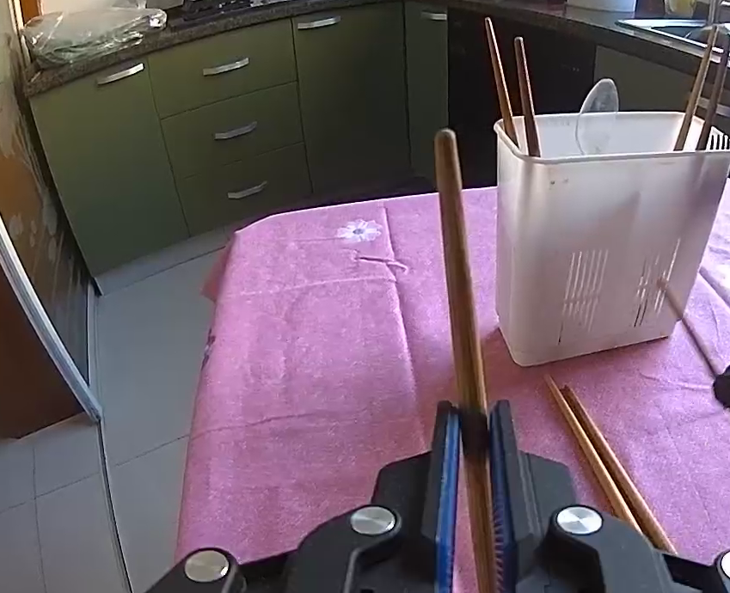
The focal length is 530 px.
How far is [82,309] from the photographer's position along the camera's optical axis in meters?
1.548

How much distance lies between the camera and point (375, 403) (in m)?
0.342

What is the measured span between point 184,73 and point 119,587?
4.544 ft

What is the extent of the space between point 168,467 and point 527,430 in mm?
1089

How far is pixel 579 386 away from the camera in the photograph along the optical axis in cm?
32.7

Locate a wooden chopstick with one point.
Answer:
(463, 277)

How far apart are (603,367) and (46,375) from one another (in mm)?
1322

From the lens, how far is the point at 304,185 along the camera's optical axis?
1.889 m

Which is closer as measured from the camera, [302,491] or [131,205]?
[302,491]

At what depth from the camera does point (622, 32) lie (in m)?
0.866

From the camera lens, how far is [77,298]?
59.75 inches

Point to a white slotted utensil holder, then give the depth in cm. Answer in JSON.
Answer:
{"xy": [605, 241], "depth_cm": 28.0}

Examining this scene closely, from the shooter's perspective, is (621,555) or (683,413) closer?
(621,555)

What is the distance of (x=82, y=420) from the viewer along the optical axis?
4.288 feet

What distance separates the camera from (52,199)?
1488mm

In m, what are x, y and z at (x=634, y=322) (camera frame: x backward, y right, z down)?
(-0.328, 0.183, 0.019)

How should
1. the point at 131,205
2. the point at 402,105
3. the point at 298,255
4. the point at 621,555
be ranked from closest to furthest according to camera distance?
the point at 621,555 < the point at 298,255 < the point at 131,205 < the point at 402,105

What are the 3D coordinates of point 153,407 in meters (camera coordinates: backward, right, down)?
(-1.324, -0.577, 0.292)

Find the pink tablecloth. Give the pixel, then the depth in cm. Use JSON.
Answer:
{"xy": [322, 328], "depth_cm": 40.6}

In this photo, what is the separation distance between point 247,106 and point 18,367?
3.441 feet
